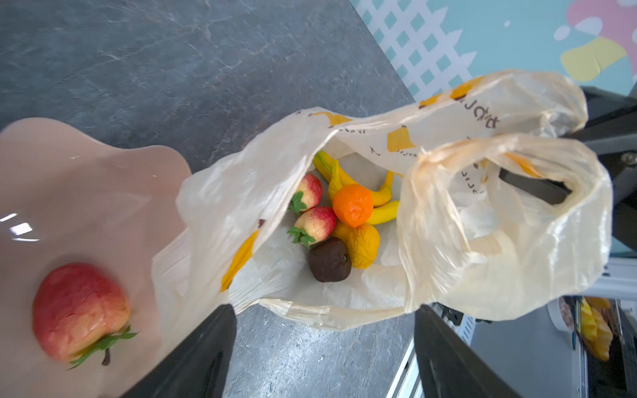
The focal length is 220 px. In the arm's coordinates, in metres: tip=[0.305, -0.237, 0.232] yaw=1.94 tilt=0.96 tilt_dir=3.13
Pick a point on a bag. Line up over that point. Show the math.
Bag: pixel (514, 268)
Spot straight below the gripper: (234, 302)
Error right in the image ≈ 0.128 m
Error up in the image ≈ 0.022 m
Image right, in the arm's axes = (cos(yaw), sin(yaw)) = (cos(1.94), sin(1.94)) = (-0.361, 0.933)
Image up, in the arm's axes = (-sin(yaw), cos(yaw)) = (-0.933, -0.361)
Move = error right × image right + error up × image up = 0.128 × (-0.361, 0.933) + 0.022 × (-0.933, -0.361) = (-0.067, 0.111) m
Goal = tip + move = (0.305, -0.237) + (-0.067, 0.111) = (0.238, -0.126) m
Length of the move = √((-0.067)² + 0.111²) = 0.130 m
Lined up before moving (within 0.02 m)? 0.130 ≥ 0.02, so no
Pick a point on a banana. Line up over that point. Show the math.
Banana: pixel (383, 213)
Spot straight below the gripper: (234, 302)
Error right in the image ≈ 0.230 m
Error up in the image ≈ 0.133 m
Image right, in the arm's axes = (cos(yaw), sin(yaw)) = (cos(1.94), sin(1.94)) = (-0.361, 0.933)
Image up, in the arm's axes = (-sin(yaw), cos(yaw)) = (-0.933, -0.361)
Move = error right × image right + error up × image up = 0.230 × (-0.361, 0.933) + 0.133 × (-0.933, -0.361) = (-0.207, 0.167) m
Goal = tip + move = (0.305, -0.237) + (-0.207, 0.167) = (0.098, -0.070) m
Length of the move = √((-0.207)² + 0.167²) = 0.266 m
Lined up before moving (within 0.02 m)? 0.266 ≥ 0.02, so no
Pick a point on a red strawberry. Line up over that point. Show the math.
Red strawberry: pixel (315, 224)
Spot straight below the gripper: (234, 302)
Error right in the image ≈ 0.084 m
Error up in the image ≈ 0.091 m
Image right, in the arm's axes = (cos(yaw), sin(yaw)) = (cos(1.94), sin(1.94)) = (-0.361, 0.933)
Image up, in the arm's axes = (-sin(yaw), cos(yaw)) = (-0.933, -0.361)
Move = error right × image right + error up × image up = 0.084 × (-0.361, 0.933) + 0.091 × (-0.933, -0.361) = (-0.115, 0.046) m
Goal = tip + move = (0.305, -0.237) + (-0.115, 0.046) = (0.190, -0.191) m
Length of the move = √((-0.115)² + 0.046²) = 0.124 m
Lined up before moving (within 0.02 m)? 0.124 ≥ 0.02, so no
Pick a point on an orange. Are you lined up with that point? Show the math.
Orange: pixel (352, 203)
Spot straight below the gripper: (234, 302)
Error right in the image ≈ 0.133 m
Error up in the image ≈ 0.120 m
Image right, in the arm's axes = (cos(yaw), sin(yaw)) = (cos(1.94), sin(1.94)) = (-0.361, 0.933)
Image up, in the arm's axes = (-sin(yaw), cos(yaw)) = (-0.933, -0.361)
Move = error right × image right + error up × image up = 0.133 × (-0.361, 0.933) + 0.120 × (-0.933, -0.361) = (-0.160, 0.081) m
Goal = tip + move = (0.305, -0.237) + (-0.160, 0.081) = (0.145, -0.156) m
Length of the move = √((-0.160)² + 0.081²) = 0.179 m
Lined up (within 0.02 m)? 0.179 ≥ 0.02, so no
